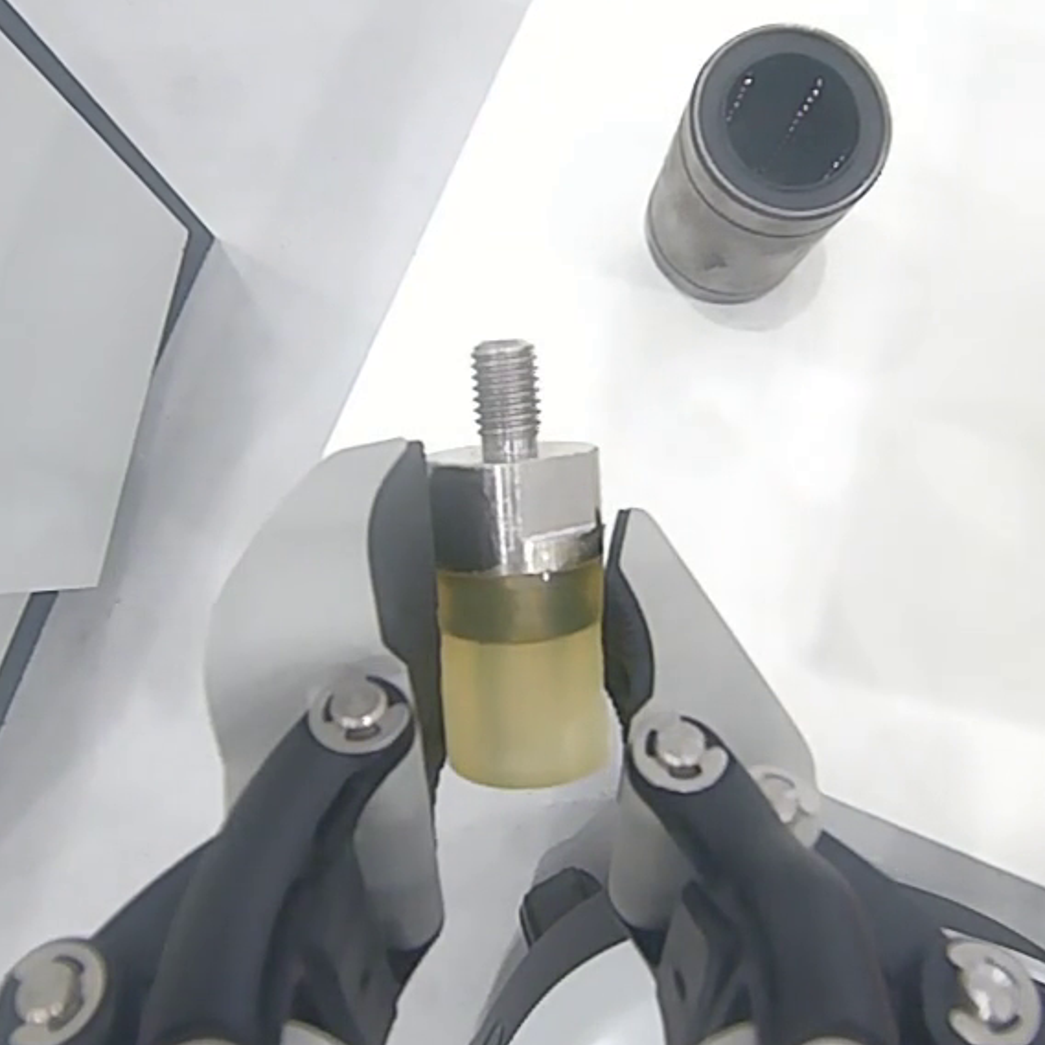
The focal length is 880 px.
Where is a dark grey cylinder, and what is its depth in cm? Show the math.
Position in the image: (779, 142)
Endpoints: (691, 98), (829, 227)
Apparent size = √((829 - 691)² + (227 - 98)²) = 189 px
True size ≈ 4.7 cm
Distance from the camera = focal length · true size / apparent size = 880 · 4.7 / 189 = 21.9 cm
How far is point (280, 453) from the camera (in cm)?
88.1
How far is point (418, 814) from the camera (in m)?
0.093
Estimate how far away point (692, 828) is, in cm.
8.6
